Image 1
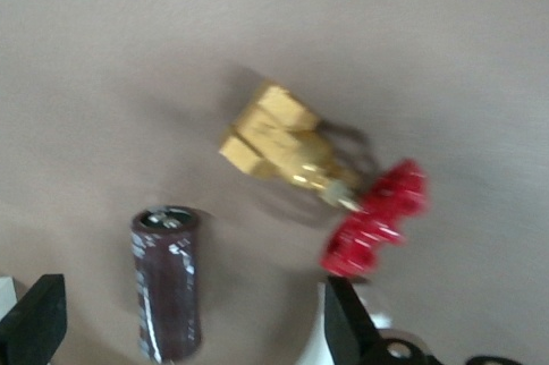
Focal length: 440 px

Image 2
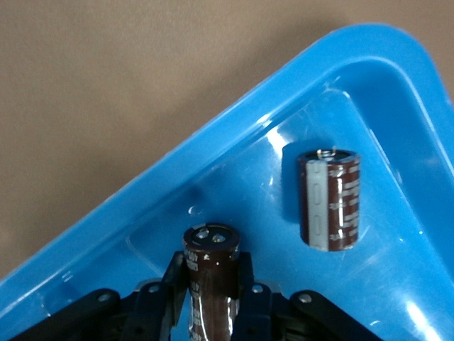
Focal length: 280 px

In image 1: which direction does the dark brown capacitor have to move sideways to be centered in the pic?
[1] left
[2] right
2
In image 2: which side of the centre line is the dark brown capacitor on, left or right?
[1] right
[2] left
1
